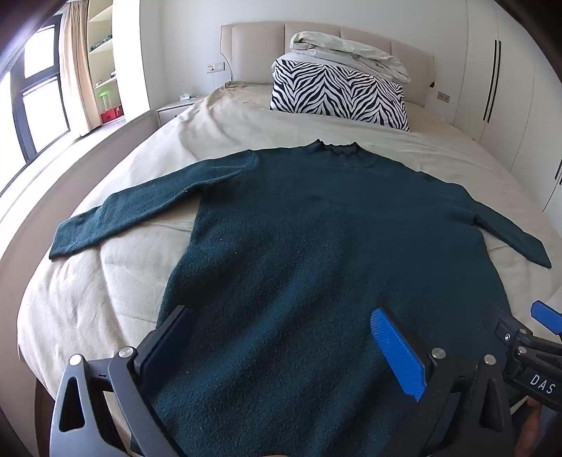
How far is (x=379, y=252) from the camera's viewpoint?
25.0 centimetres

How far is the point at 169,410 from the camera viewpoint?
0.122 meters

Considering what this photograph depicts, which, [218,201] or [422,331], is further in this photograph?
[218,201]

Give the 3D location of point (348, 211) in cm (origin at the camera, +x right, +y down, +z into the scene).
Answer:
(9.7, -4.6, 30.0)

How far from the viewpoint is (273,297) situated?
0.684 feet

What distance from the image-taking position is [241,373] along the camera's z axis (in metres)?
0.153

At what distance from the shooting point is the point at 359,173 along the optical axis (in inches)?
14.75

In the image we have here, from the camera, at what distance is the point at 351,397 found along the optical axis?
138 mm

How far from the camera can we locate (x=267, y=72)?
4.288ft

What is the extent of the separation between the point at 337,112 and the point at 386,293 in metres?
0.749

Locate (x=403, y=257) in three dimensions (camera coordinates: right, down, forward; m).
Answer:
(0.156, 0.018, 0.246)

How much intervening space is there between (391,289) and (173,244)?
0.272 metres

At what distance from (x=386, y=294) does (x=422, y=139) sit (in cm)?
74.5

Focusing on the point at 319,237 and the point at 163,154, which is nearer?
the point at 319,237

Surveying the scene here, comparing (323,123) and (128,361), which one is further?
(323,123)

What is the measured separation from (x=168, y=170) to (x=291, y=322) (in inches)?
15.43

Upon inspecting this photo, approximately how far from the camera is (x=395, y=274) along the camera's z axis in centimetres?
22.9
